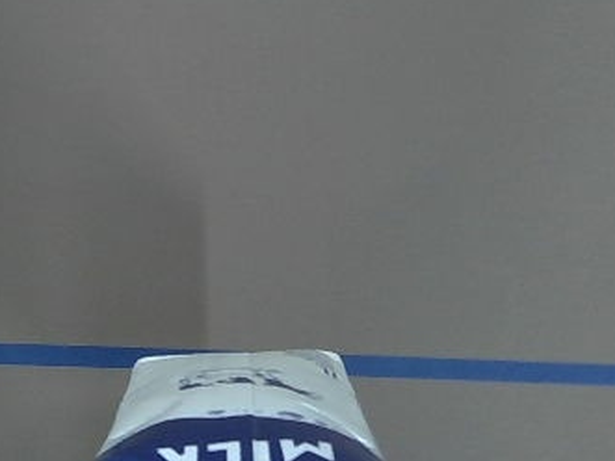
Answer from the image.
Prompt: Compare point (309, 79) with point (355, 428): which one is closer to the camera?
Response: point (355, 428)

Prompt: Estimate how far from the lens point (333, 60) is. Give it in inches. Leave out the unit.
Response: 15.3

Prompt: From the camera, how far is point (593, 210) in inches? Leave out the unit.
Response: 16.2

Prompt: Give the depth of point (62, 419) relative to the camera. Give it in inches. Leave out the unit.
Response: 15.2

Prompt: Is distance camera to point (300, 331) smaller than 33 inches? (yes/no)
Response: Yes.

